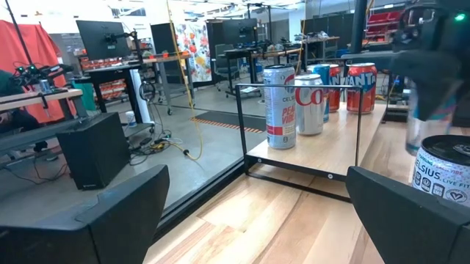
Shift needed to aim at the soda can at <277, 73>, excluding any forward motion (centimetres)?
right: 6.0, up: 1.4
Must the end effector translate rightward to align with the silver canned beverage at <441, 172>?
yes
